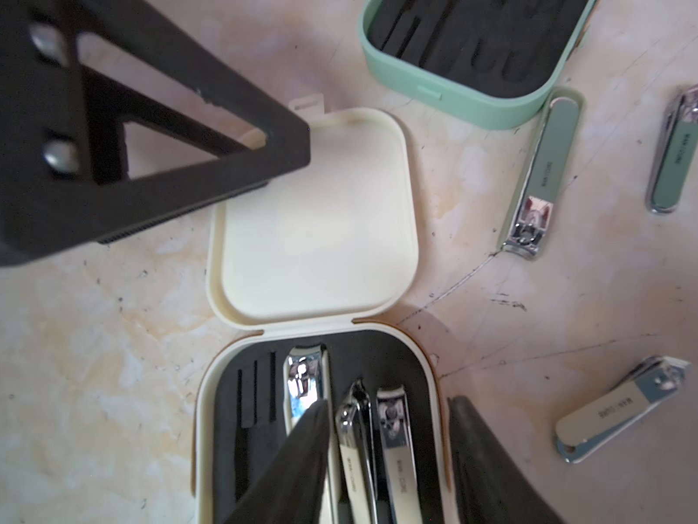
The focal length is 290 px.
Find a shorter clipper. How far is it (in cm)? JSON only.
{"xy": [677, 154], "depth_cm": 13.8}
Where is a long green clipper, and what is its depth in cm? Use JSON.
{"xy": [540, 181], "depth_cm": 13.8}
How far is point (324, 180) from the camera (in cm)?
16.4
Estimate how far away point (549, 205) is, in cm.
13.4
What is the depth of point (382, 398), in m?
0.12
